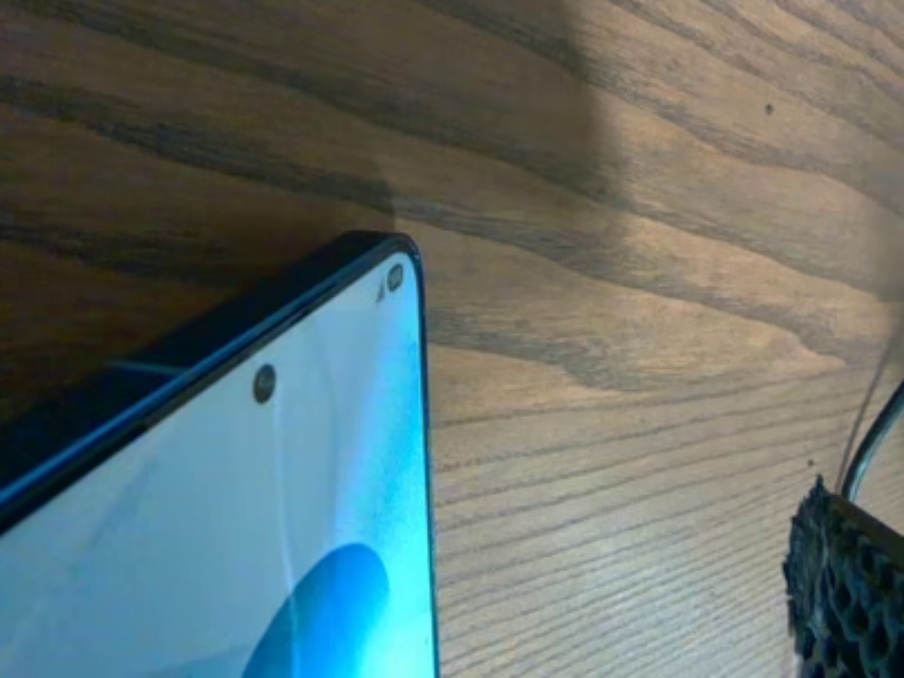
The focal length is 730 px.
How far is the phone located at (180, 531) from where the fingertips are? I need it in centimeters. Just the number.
4.5

